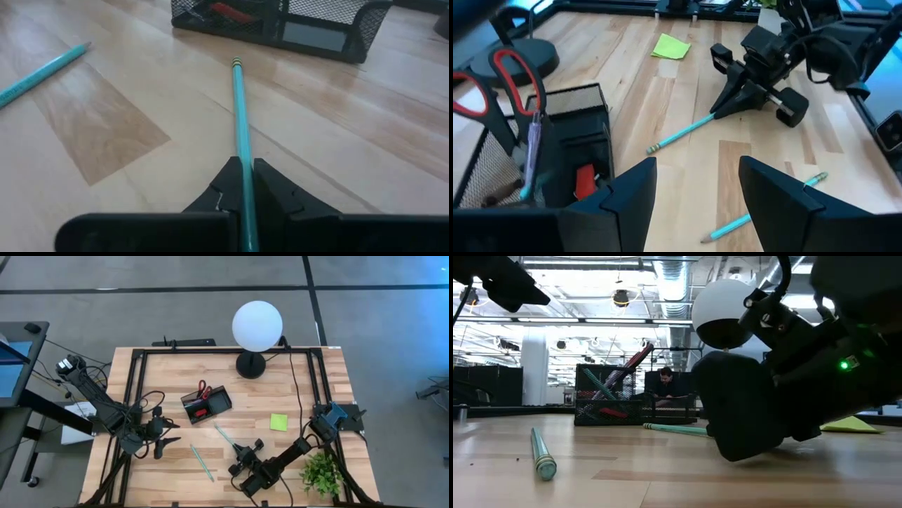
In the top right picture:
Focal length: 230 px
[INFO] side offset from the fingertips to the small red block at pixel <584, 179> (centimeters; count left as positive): 12.3
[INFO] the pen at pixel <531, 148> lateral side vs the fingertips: left
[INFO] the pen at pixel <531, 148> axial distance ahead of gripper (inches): 3.6
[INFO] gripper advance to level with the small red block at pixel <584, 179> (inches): 5.3
